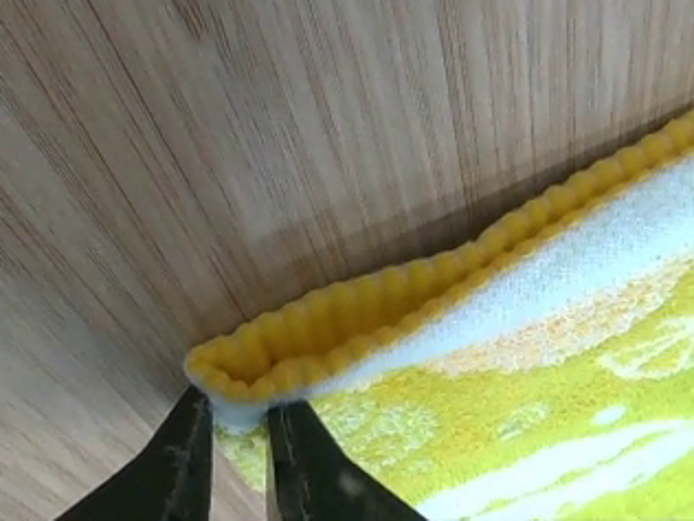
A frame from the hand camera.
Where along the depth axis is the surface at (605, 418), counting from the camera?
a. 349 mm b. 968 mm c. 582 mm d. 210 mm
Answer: d.
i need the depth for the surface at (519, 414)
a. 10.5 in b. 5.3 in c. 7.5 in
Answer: c.
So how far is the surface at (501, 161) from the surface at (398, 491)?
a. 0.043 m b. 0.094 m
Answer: b.
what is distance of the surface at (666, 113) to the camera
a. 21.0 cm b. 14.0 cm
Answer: b.
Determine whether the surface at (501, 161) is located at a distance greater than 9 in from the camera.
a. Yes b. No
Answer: b.
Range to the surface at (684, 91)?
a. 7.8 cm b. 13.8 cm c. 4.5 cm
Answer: b.
